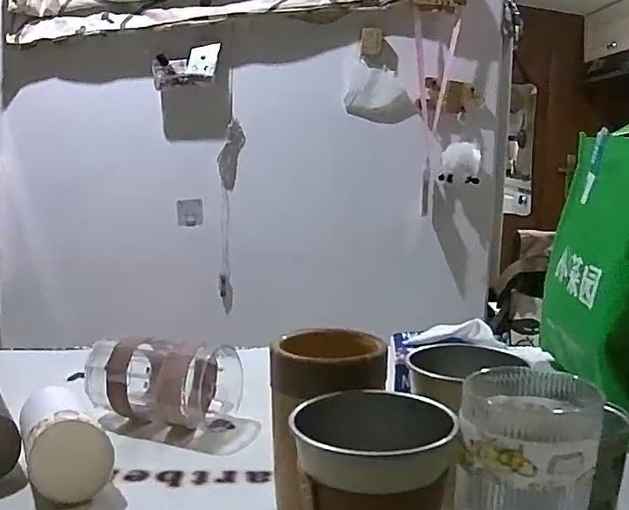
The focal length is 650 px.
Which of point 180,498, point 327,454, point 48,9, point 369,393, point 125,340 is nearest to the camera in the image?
point 327,454

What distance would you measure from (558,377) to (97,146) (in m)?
1.257

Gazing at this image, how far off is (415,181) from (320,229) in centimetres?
23.1

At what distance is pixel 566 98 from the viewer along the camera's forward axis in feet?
11.258

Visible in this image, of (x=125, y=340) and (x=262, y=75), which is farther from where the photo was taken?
(x=262, y=75)

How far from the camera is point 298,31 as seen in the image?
52.92 inches

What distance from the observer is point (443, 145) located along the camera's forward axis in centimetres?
136.6

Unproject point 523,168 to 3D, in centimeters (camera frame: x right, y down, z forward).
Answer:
(112.0, -49.5, 338.7)

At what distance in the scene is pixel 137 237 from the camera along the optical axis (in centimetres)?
140.4

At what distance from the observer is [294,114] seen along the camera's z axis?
4.504ft

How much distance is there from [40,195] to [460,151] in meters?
0.939

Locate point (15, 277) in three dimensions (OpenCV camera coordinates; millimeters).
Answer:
(-704, 27, 1403)

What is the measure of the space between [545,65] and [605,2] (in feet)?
1.802

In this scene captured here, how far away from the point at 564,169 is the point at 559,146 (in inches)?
5.49

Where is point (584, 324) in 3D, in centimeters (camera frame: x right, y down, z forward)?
(24.0, 5.9, 54.0)

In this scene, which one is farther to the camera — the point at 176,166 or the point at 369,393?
the point at 176,166

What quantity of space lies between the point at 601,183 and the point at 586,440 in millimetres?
347

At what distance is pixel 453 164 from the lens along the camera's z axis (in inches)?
53.47

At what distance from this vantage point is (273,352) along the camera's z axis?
382 millimetres

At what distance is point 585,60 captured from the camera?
3384 millimetres

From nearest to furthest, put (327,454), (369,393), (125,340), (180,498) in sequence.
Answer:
(327,454) → (369,393) → (180,498) → (125,340)

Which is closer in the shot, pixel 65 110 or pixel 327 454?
pixel 327 454

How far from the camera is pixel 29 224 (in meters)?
1.391
